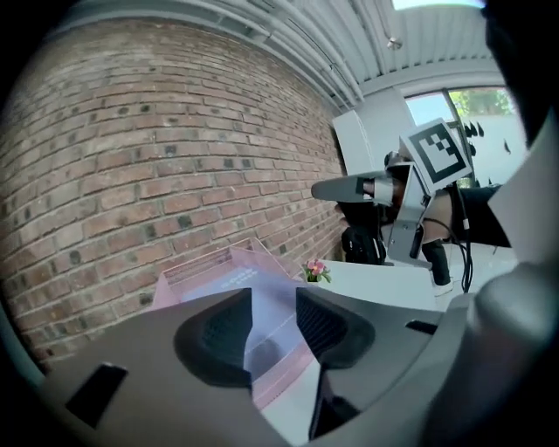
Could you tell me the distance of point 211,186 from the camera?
1.347 ft

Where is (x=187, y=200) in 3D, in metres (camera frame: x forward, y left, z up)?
(0.357, 0.275, 0.074)

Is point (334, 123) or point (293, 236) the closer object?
point (293, 236)

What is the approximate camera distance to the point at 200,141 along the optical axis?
0.378m

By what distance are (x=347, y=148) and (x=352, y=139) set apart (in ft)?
0.367

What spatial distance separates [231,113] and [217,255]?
22.87 inches

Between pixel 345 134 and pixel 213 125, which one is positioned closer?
pixel 213 125

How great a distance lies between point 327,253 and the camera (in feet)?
3.066

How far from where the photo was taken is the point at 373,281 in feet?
1.472

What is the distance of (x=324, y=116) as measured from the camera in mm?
1160

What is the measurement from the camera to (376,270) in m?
0.517

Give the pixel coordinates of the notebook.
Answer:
(234,280)

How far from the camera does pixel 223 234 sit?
43.4 cm

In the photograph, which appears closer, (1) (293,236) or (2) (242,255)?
(2) (242,255)

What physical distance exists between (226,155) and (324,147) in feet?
3.102

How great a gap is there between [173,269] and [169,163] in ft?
1.044

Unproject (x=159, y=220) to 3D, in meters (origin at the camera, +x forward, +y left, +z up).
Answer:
(0.300, 0.332, 0.011)

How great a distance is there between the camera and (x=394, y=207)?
0.410 ft
